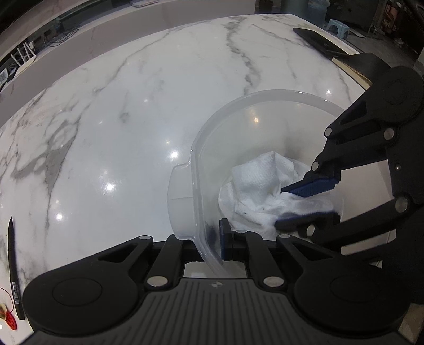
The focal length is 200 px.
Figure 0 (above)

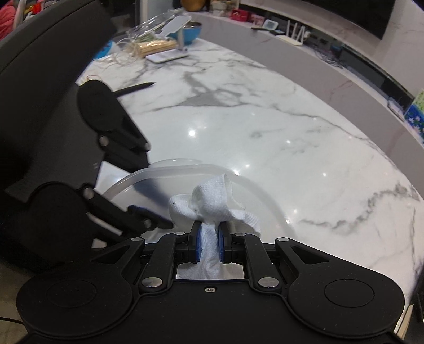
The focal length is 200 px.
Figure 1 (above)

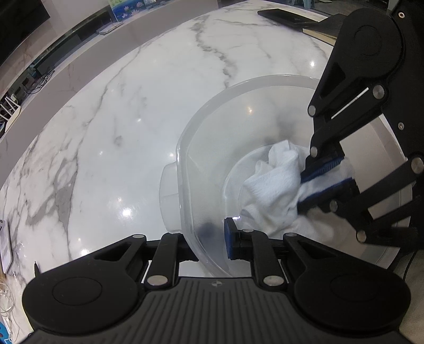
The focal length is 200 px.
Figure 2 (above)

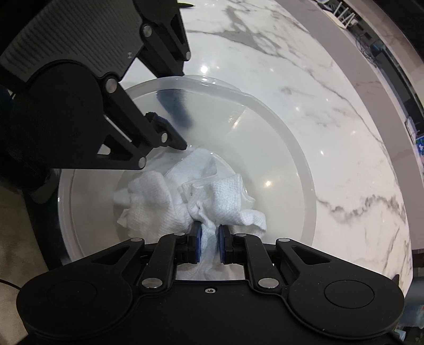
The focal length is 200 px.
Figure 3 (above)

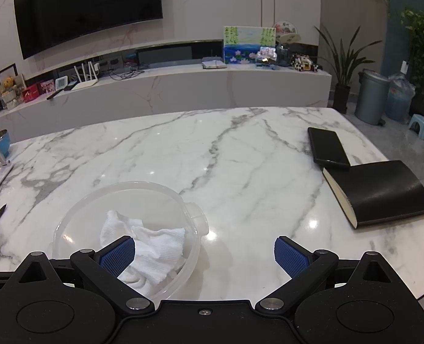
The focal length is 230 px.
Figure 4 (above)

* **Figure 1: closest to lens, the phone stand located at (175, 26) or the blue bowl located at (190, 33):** The phone stand
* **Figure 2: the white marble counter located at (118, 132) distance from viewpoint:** 0.221 m
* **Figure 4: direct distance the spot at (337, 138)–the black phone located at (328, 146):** 0.054 m
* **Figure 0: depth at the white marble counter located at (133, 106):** 0.214 m
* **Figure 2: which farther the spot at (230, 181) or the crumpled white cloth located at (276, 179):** The spot at (230, 181)
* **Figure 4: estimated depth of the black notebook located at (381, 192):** 0.265 m
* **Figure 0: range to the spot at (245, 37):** 0.305 m
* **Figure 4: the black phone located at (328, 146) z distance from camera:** 0.375 m
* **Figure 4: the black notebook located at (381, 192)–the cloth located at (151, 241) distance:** 0.313 m
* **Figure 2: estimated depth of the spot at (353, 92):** 0.076 m
